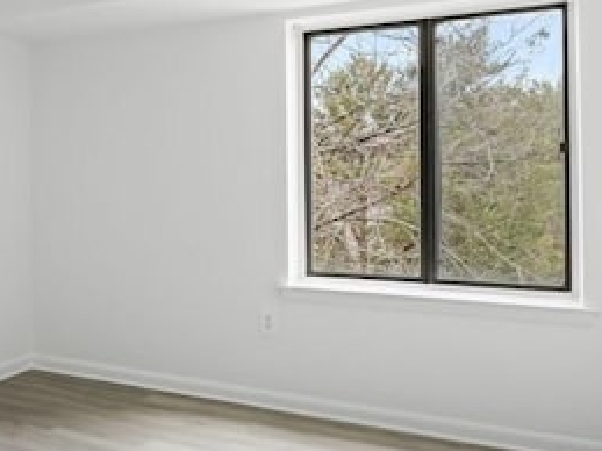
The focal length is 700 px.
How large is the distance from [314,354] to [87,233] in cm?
149

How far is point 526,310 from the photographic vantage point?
3.42 metres

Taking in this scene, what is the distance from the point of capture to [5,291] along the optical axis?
3.98m

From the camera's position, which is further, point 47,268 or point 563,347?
point 47,268

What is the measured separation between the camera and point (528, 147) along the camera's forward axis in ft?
11.8

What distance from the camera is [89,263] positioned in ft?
13.5

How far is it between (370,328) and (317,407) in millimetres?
491

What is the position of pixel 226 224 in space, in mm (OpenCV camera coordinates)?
(-415, -8, 3834)

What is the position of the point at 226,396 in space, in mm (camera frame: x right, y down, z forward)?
(-420, 915, 3873)

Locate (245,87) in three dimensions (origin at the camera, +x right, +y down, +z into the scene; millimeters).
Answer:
(-306, -738, 3751)

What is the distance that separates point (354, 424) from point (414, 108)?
1.58 m

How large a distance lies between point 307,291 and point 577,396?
1198mm

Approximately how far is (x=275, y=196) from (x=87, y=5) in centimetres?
137

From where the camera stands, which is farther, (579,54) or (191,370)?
(191,370)

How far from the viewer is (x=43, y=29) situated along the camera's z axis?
3711 millimetres

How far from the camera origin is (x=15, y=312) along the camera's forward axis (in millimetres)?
4069

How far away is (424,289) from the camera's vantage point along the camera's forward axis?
3.69 metres

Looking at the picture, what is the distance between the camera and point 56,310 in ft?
13.7

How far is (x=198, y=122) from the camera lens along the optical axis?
12.6 ft

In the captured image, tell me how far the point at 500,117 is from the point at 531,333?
3.27 feet
